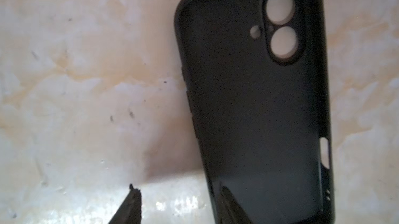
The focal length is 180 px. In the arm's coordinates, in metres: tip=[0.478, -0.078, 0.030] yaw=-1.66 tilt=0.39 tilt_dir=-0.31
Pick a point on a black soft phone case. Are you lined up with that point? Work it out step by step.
Black soft phone case: pixel (256, 111)
Going straight down, the gripper lands at: (174, 187)
Gap right in the picture ≈ 0.046 m
Gap up in the picture ≈ 0.044 m
Picture right, in the arm's axes = (cos(yaw), sin(yaw)) = (cos(-1.66), sin(-1.66)) = (-0.089, -0.996)
Picture up, in the arm's axes = (-sin(yaw), cos(yaw)) = (0.996, -0.089)
Move = gap right × picture right + gap up × picture up = 0.046 × (-0.089, -0.996) + 0.044 × (0.996, -0.089) = (0.040, -0.050) m
Target = tip + move = (0.478, -0.078) + (0.040, -0.050) = (0.518, -0.128) m
Distance to move = √(0.040² + (-0.050)²) = 0.064 m
Lined up (within 0.02 m)? 0.064 ≥ 0.02, so no
